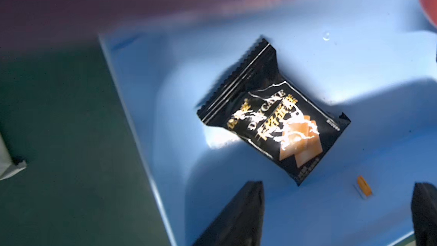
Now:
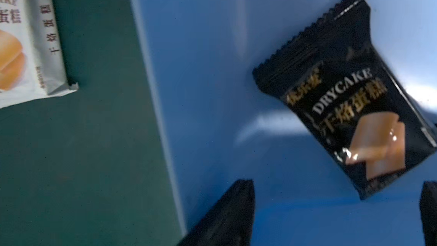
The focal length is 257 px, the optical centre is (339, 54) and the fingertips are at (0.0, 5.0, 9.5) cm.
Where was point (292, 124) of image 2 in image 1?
[233, 143]
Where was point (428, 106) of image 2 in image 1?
[329, 104]
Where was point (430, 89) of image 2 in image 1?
[329, 92]
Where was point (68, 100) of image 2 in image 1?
[18, 178]
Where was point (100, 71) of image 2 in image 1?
[46, 143]
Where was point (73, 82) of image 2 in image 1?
[18, 161]
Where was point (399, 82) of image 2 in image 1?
[304, 94]
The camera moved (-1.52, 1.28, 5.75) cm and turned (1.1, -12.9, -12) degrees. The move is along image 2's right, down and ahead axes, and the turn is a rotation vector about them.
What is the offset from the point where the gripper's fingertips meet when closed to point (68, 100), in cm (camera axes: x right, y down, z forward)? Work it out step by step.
In image 1: (18, 178)
Lens distortion: small
Corrected for the turn = (18, 178) rotated by (-1.1, 12.9, 12) degrees = (120, 107)
Disparity in x = 120 − 68 = 52 px
Pixels from centre = 120 − 339 = -219 px
Depth = (focal length × move right − pixels from centre × move ahead) ÷ disparity = (257 × (-1.52) − (-219) × 5.75) ÷ 52 = (-390.64 − (-1259.25)) ÷ 52 = 868.61 ÷ 52 = 16.7 cm
Right of the camera ≈ -17.7 cm
Down from the camera ≈ 2.8 cm
From the fingertips = (right, down, depth) − fingertips = (-17.7, 2.8, 16.7) − (0.0, 5.0, 9.5) = (-17.7, -2.2, 7.2) cm
Between the fingers? no
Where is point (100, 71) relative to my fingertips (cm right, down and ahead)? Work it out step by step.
In image 1: (46, 143)
Lens distortion: small
Corrected for the turn = (46, 143) rotated by (-1.1, 12.9, 12) degrees = (143, 85)
Disparity in x = 143 − 100 = 43 px
Pixels from centre = 143 − 339 = -196 px
Depth = (focal length × move right − pixels from centre × move ahead) ÷ disparity = (257 × (-1.52) − (-196) × 5.75) ÷ 43 = (-390.64 − (-1127)) ÷ 43 = 736.36 ÷ 43 = 17.1 cm
Right of the camera = (x − centre x) × depth ÷ focal length = (100 − 339) × 17.1 ÷ 257 = -15.9 cm
Down from the camera = (y − centre y) × depth ÷ focal length = (71 − 54) × 17.1 ÷ 257 = 1.1 cm
From the fingertips = (right, down, depth) − fingertips = (-15.9, 1.1, 17.1) − (0.0, 5.0, 9.5) = (-15.9, -3.9, 7.6) cm
Between the fingers? no
